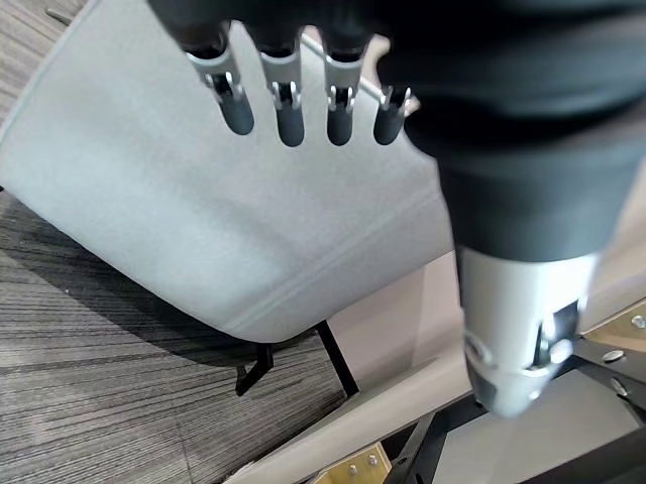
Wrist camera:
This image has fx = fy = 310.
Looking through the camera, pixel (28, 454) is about 37.9 centimeters away.
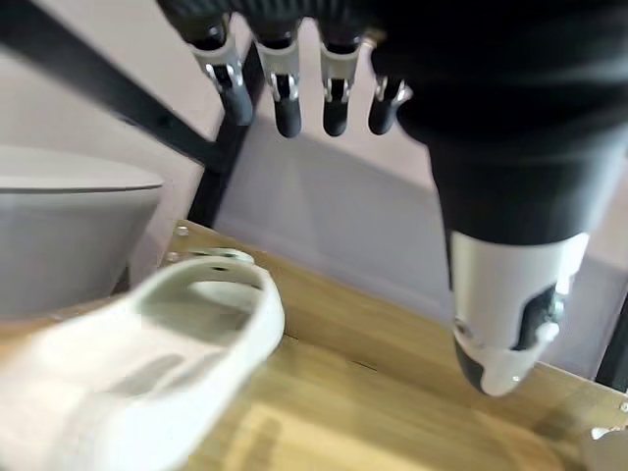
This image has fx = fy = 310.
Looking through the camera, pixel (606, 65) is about 4.4 centimeters away.
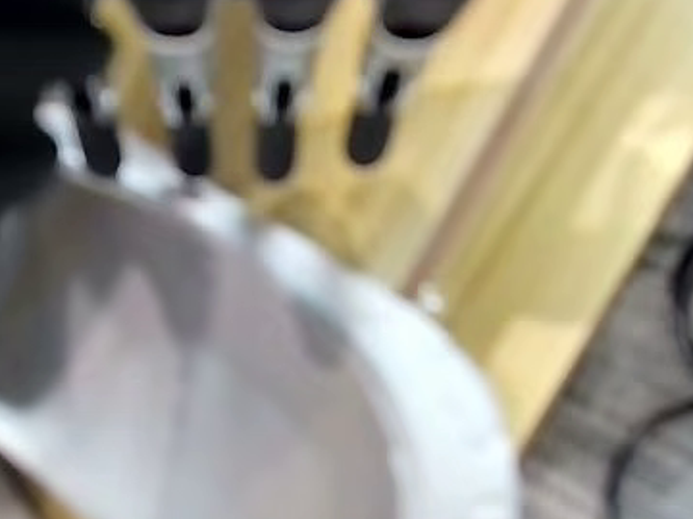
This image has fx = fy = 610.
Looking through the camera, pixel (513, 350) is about 34.4 centimeters away.
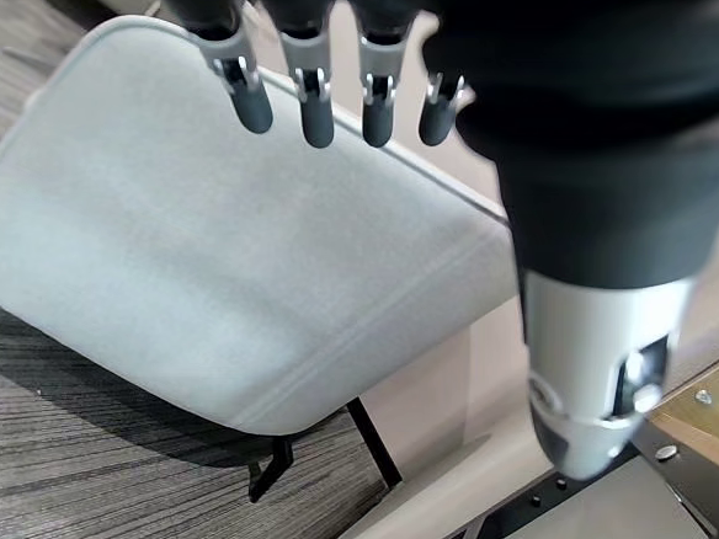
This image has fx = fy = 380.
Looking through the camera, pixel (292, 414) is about 58.2 centimeters away.
